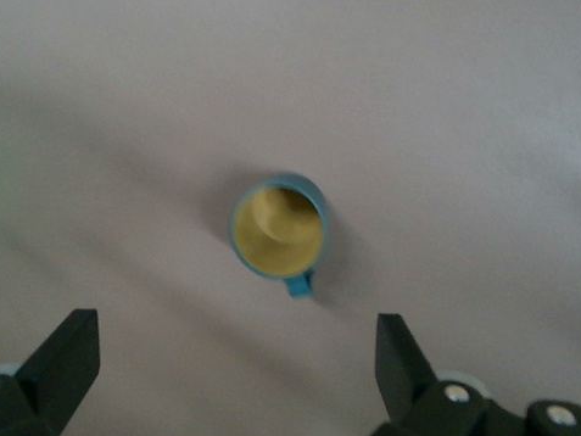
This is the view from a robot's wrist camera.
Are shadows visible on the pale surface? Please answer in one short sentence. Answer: Yes, shadows are visible on the pale surface.
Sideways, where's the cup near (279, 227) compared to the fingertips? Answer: 2.1 cm to the right
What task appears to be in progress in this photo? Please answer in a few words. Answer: Possibly reaching for a mug
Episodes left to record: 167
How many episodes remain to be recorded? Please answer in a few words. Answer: 167 episodes
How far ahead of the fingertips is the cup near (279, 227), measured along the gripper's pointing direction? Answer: Approx. 29.9 cm
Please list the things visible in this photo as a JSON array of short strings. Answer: ["mug", "gripper fingers", "pale surface"]
